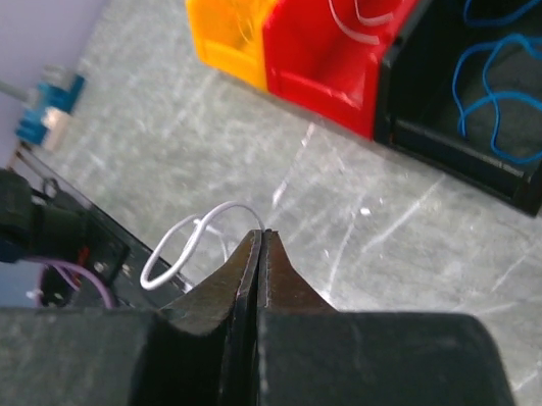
The front-to-back separation from the black bin at column 424, row 136 back to the red bin at column 315, row 70 is 118 millimeters.
Comparing how far the spot at pixel column 173, row 144 and the spot at pixel column 488, row 124 are from the camera, the farther is the spot at pixel column 173, row 144.
In camera coordinates, the spot at pixel column 293, row 154 has a depth of 377 millimeters.
Looking through the camera, the yellow bin at column 234, row 35 is about 434 millimeters away.
The camera sees the spot at pixel column 7, row 234 at a depth of 415 millimeters.
The z-distance from the camera to the spot at pixel column 212, row 181 is 426 millimeters.
